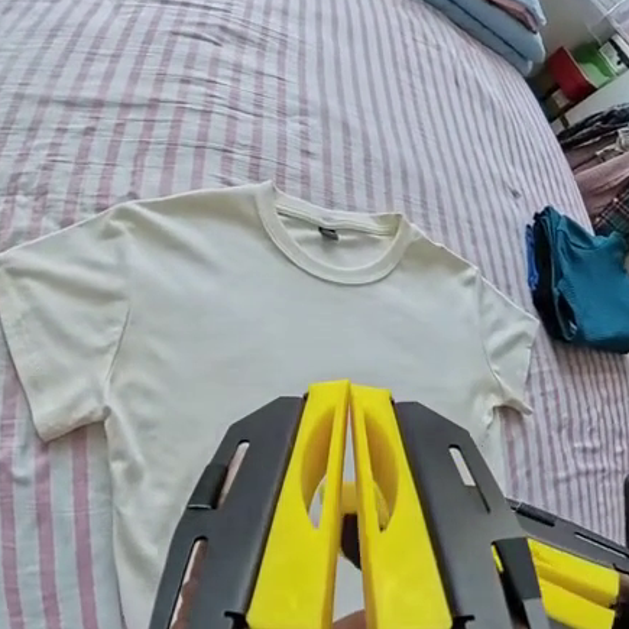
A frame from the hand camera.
Prompt: Depth of the spot at pixel (236, 313) from the viewer? Roughly is fine.
Response: about 46 cm

Prompt: which is nearer, the spot at pixel (545, 42) or the spot at pixel (514, 75)
Response: the spot at pixel (514, 75)

Prompt: how much behind the spot at pixel (149, 291) is the spot at pixel (386, 208)
Roughly is fine.
Response: about 22 cm

